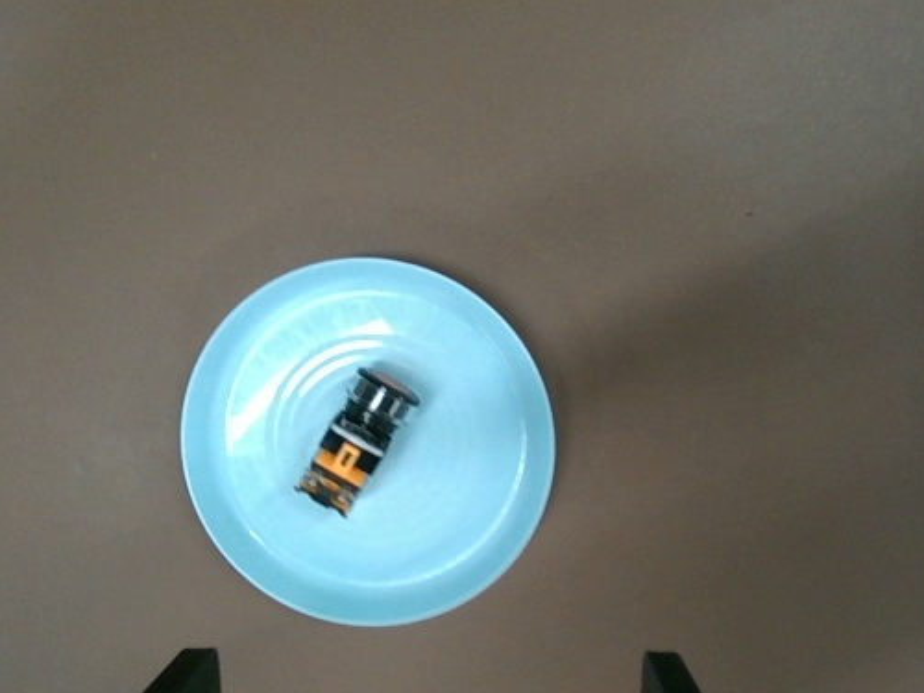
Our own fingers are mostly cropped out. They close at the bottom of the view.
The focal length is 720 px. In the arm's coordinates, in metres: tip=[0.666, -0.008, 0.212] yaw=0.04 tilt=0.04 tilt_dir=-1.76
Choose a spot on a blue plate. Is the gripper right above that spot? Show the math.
Blue plate: pixel (453, 505)
Where the gripper would land: (461, 488)
Gap right in the picture ≈ -0.004 m
Gap up in the picture ≈ -0.009 m
Picture right, in the arm's axes = (cos(yaw), sin(yaw)) = (cos(0.04), sin(0.04)) = (0.999, 0.040)
Picture up, in the arm's axes = (-sin(yaw), cos(yaw)) = (-0.040, 0.999)
Move = gap right × picture right + gap up × picture up = -0.004 × (0.999, 0.040) + (-0.009) × (-0.040, 0.999) = (-0.004, -0.009) m
Goal = tip + move = (0.666, -0.008) + (-0.004, -0.009) = (0.662, -0.017) m
Distance to move = √((-0.004)² + (-0.009)²) = 0.010 m
Lined up (within 0.02 m)? 0.010 < 0.02, so yes
